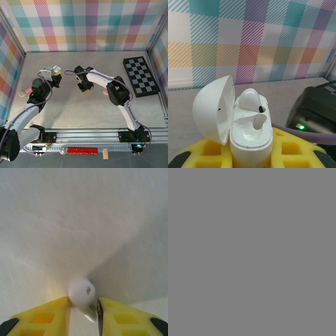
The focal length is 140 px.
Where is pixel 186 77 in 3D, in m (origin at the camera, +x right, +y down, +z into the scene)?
(-0.241, -0.023, 0.502)

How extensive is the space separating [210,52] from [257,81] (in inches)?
10.28

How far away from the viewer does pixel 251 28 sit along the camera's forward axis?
513 mm

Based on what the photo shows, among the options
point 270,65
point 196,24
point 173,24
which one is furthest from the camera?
point 270,65

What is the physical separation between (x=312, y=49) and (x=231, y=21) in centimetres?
45.8

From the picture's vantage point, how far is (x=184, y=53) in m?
0.456

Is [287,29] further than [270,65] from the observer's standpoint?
No

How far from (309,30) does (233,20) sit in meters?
0.376

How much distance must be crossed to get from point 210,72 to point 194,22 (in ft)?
0.610

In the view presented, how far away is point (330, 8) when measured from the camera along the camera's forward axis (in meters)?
0.625

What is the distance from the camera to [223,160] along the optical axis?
5.5 centimetres

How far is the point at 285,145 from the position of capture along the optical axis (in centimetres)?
6.7

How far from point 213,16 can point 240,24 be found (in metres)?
0.098

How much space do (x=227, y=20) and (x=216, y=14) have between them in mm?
38

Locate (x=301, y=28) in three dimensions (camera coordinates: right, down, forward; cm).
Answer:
(22.3, -25.0, 61.4)

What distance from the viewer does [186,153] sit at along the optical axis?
59 millimetres

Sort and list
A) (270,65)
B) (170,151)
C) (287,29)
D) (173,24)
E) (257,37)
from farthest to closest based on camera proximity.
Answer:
1. (270,65)
2. (287,29)
3. (257,37)
4. (173,24)
5. (170,151)

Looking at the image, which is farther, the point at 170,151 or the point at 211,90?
the point at 170,151

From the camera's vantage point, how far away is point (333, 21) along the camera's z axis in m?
0.677

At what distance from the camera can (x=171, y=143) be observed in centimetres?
32.1

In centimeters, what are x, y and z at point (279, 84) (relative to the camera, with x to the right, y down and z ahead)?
(13.3, 0.3, 66.2)

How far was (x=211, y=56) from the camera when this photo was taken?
50.4 cm
